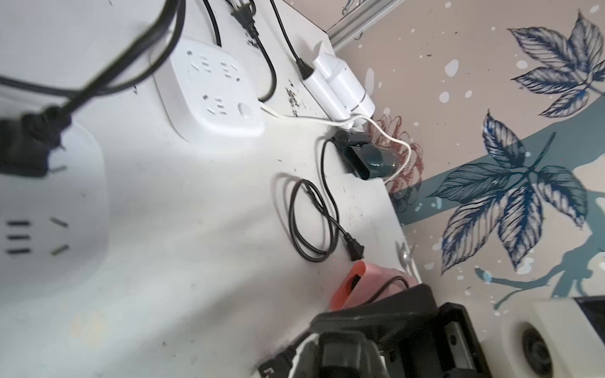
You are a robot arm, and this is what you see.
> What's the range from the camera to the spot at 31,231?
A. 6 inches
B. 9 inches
A. 6 inches
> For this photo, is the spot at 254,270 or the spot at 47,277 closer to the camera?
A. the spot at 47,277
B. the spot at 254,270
A. the spot at 47,277
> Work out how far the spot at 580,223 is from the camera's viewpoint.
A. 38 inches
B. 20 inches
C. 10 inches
B. 20 inches
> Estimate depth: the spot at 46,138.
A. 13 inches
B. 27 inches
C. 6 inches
C. 6 inches
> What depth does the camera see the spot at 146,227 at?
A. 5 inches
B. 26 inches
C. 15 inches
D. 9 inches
D. 9 inches
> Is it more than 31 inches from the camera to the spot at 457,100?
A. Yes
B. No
B. No
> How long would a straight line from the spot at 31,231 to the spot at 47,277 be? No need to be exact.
1 inch
